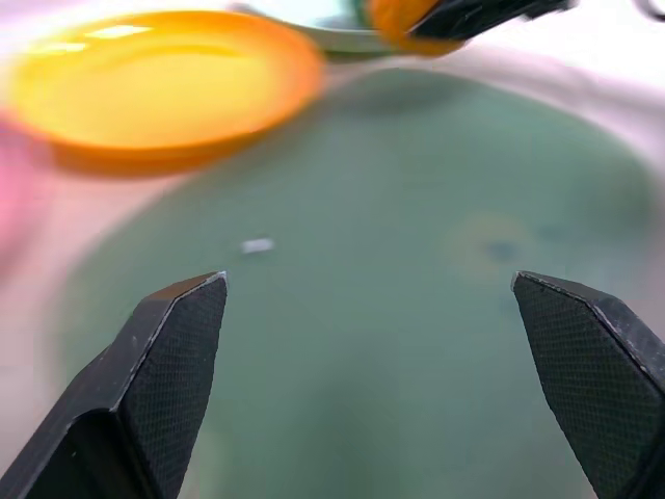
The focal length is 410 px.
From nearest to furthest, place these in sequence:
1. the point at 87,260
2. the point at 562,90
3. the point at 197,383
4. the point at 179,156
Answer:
the point at 197,383
the point at 87,260
the point at 179,156
the point at 562,90

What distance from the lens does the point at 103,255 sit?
7.31 inches

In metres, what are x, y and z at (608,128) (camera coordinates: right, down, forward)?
(0.187, -0.083, 0.275)

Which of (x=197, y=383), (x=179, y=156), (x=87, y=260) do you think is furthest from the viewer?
(x=179, y=156)

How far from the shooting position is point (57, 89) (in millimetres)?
275

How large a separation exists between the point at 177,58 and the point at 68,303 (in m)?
0.231

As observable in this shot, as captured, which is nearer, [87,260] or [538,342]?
[538,342]

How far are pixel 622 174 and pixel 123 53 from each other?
0.363 meters

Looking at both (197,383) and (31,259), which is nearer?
(197,383)

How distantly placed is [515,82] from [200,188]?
0.829ft

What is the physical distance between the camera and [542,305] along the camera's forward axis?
88 mm

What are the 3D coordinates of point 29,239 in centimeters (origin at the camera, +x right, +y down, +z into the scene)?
(-14.3, -0.5, 19.1)

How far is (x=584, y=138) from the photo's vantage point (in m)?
0.264

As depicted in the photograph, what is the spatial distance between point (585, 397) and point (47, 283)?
0.197 meters

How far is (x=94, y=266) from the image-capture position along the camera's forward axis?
0.593ft

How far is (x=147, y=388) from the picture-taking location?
62mm

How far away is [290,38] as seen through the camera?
316 mm

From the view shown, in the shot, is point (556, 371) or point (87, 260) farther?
point (87, 260)

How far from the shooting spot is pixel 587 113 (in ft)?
0.943

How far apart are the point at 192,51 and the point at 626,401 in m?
0.360

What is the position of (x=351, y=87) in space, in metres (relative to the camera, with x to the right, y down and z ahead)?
(0.014, -0.119, 0.299)

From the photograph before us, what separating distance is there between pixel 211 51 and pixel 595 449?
35.4 centimetres

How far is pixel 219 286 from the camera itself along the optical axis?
95 mm
